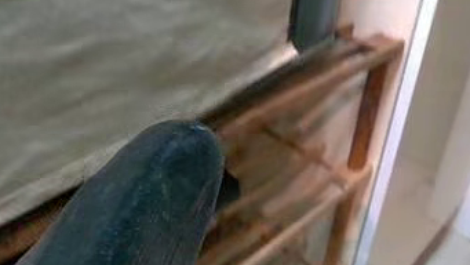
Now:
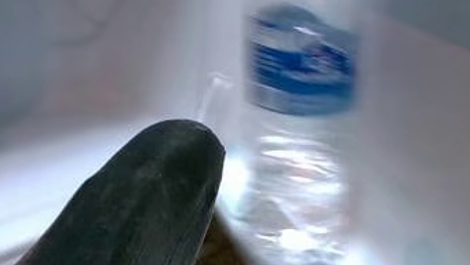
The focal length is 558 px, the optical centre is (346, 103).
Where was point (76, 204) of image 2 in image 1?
on the gripper
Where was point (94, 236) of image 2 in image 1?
on the gripper
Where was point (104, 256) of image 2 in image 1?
on the gripper
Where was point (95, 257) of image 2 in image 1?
on the gripper
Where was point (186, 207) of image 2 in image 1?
on the gripper
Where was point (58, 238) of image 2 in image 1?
on the gripper
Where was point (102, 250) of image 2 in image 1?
on the gripper
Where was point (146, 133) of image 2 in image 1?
on the gripper
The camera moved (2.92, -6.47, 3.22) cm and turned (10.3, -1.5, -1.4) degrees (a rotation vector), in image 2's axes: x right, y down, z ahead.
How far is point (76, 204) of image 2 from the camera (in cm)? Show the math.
Match in image 1: it moves with the camera, so can't triangulate
Depth by eye: about 6.9 cm
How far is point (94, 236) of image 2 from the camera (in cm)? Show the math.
Match in image 1: it moves with the camera, so can't triangulate
Depth by eye: about 6.3 cm
